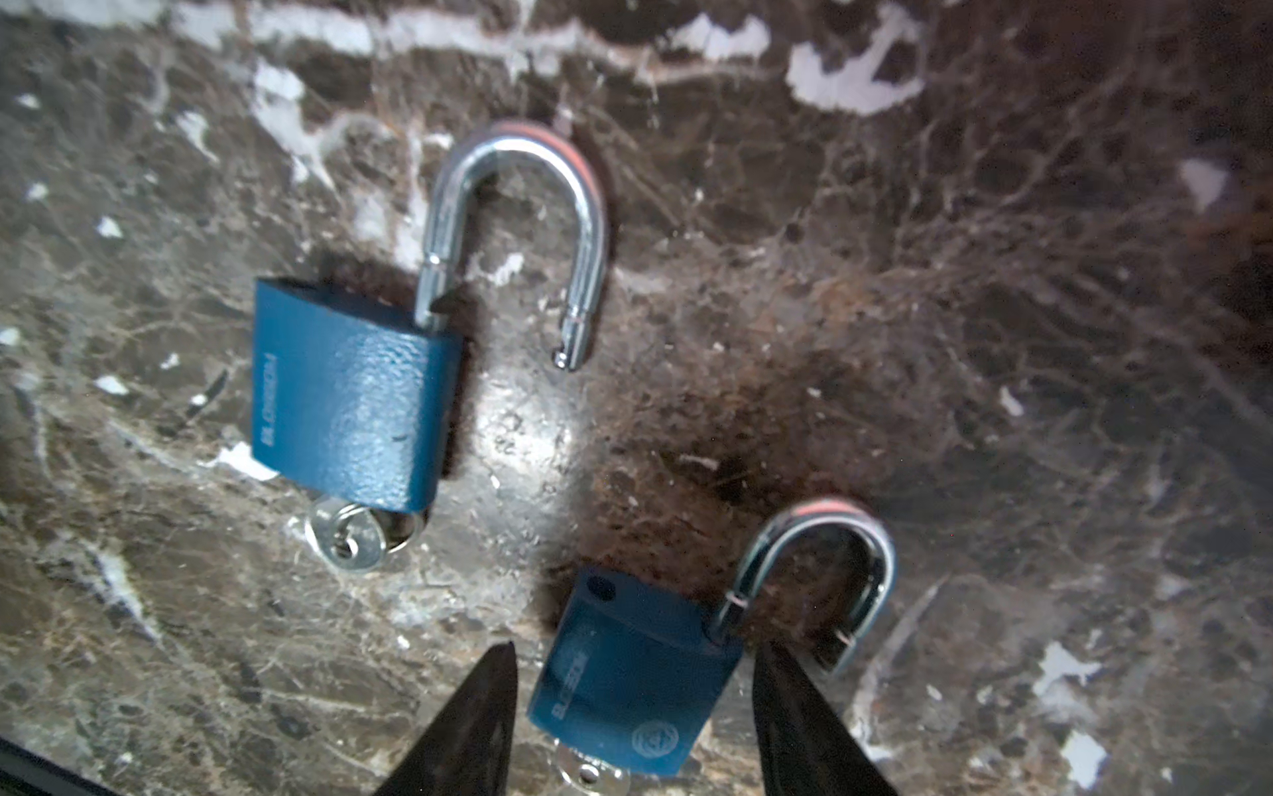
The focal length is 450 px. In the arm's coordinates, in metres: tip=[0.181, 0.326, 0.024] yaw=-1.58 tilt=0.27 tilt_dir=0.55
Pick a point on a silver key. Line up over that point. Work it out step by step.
Silver key: pixel (349, 534)
Spot straight below the gripper: (626, 668)
Error right in the picture ≈ -0.061 m
Error up in the picture ≈ 0.024 m
Picture right, in the arm's axes = (cos(yaw), sin(yaw)) = (cos(-1.58), sin(-1.58)) = (-0.009, -1.000)
Picture up, in the arm's axes = (-sin(yaw), cos(yaw)) = (1.000, -0.009)
Move = error right · picture right + error up · picture up = -0.061 · (-0.009, -1.000) + 0.024 · (1.000, -0.009) = (0.025, 0.061) m
New position = tip + move = (0.181, 0.326) + (0.025, 0.061) = (0.206, 0.387) m
Distance to move = √(0.025² + 0.061²) = 0.066 m
Lined up already (within 0.02 m)? 0.066 ≥ 0.02, so no
